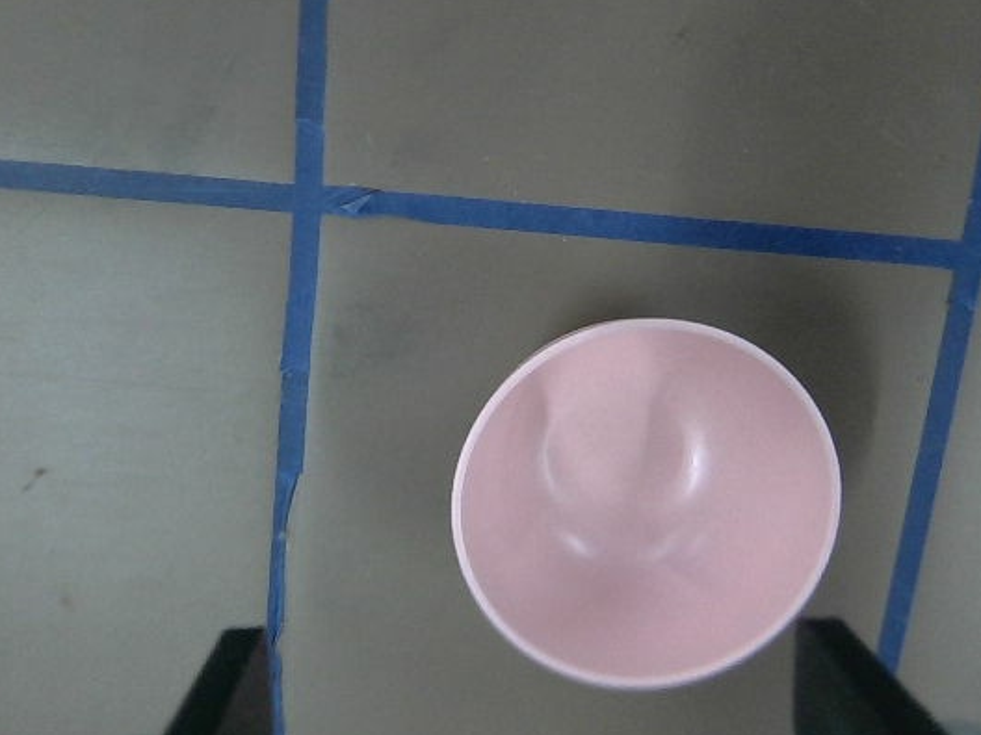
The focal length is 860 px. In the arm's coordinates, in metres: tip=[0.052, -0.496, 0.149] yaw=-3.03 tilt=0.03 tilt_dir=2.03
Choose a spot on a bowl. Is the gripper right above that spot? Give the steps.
Bowl: at (647, 492)
Where the gripper would land: (495, 446)
Error right in the image ≈ 0.057 m
Error up in the image ≈ -0.024 m
Image right, in the arm's axes = (cos(yaw), sin(yaw)) = (cos(-3.03), sin(-3.03)) = (-0.994, -0.111)
Image up, in the arm's axes = (-sin(yaw), cos(yaw)) = (0.111, -0.994)
Move = error right × image right + error up × image up = 0.057 × (-0.994, -0.111) + (-0.024) × (0.111, -0.994) = (-0.059, 0.018) m
Goal = tip + move = (0.052, -0.496) + (-0.059, 0.018) = (-0.007, -0.478) m
Distance to move = √((-0.059)² + 0.018²) = 0.062 m
Lined up (within 0.02 m)? 0.062 ≥ 0.02, so no
